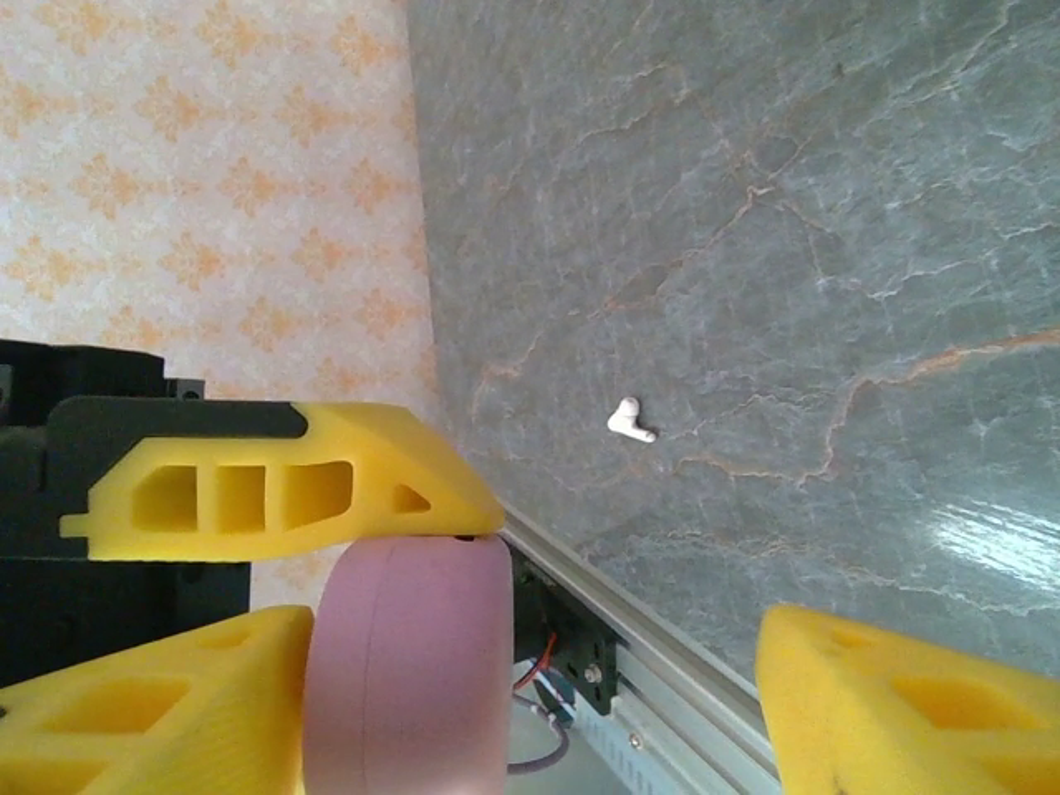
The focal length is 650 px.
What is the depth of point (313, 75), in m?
0.672
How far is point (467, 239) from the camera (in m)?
0.567
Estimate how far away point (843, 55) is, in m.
0.233
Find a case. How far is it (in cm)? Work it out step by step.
Location: (408, 664)
Edges: (307, 665), (512, 665)
Size in pixels = 512 - 307 = 205 px
Actual size ≈ 2.7 cm
Distance from the camera = focal length · actual size / size in pixels = 650 · 2.7 / 205 = 8.6 cm
